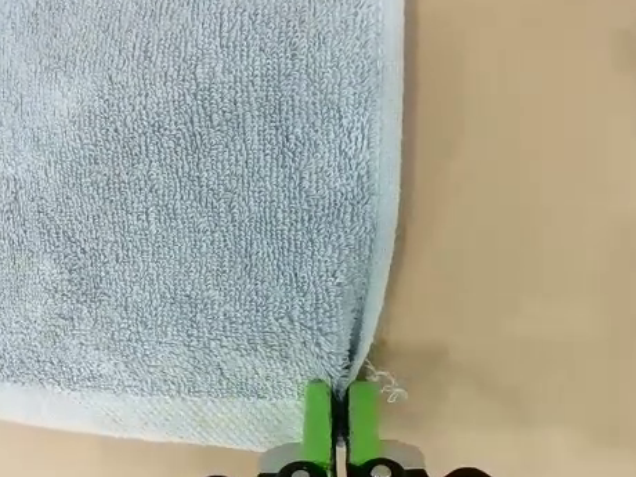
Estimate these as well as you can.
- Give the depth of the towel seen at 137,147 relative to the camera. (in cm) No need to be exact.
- approximately 14 centimeters
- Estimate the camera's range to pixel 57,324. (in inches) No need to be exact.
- approximately 6 inches
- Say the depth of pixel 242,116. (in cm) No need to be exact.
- approximately 13 centimeters
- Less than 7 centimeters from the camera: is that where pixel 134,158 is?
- nope
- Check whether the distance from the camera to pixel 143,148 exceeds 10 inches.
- nope
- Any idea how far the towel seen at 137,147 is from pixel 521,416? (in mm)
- approximately 151 millimeters
